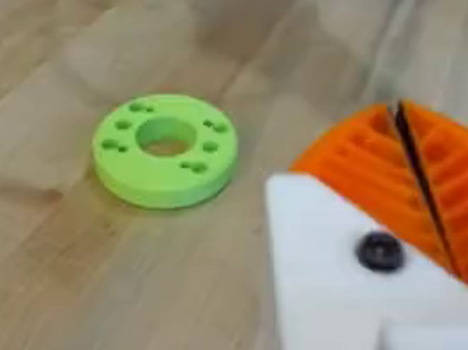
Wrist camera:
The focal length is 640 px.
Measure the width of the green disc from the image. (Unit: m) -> 0.084 meters
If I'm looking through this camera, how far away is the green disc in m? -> 0.413 meters
